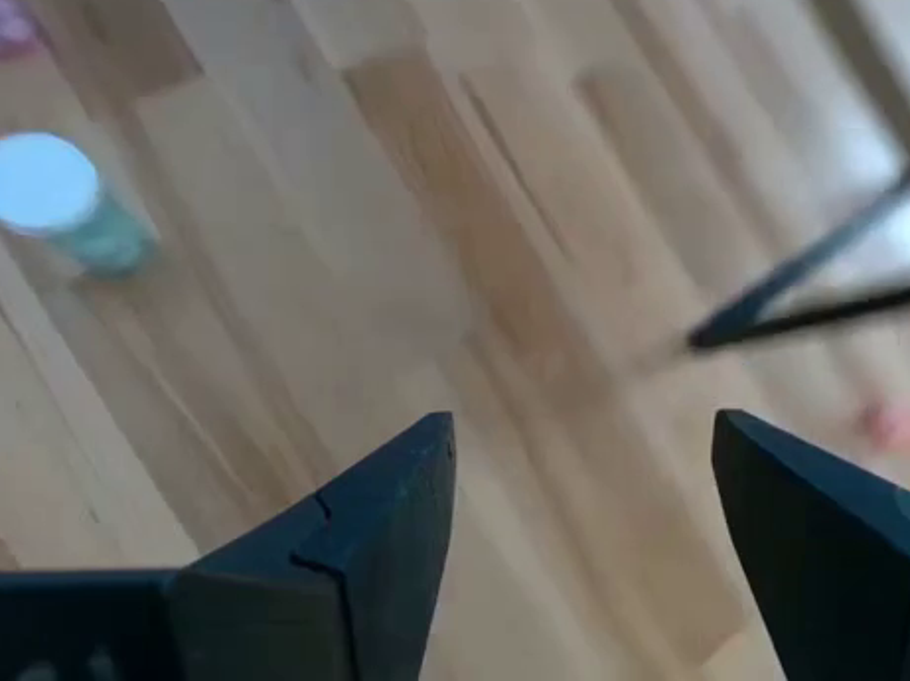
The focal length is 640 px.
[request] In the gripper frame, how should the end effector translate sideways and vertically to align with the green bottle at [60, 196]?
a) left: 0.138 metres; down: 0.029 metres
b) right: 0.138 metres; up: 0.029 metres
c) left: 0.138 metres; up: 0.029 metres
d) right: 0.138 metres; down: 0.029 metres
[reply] c
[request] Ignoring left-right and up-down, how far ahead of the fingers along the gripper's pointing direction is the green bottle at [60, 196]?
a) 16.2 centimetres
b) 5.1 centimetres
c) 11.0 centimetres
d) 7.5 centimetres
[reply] d
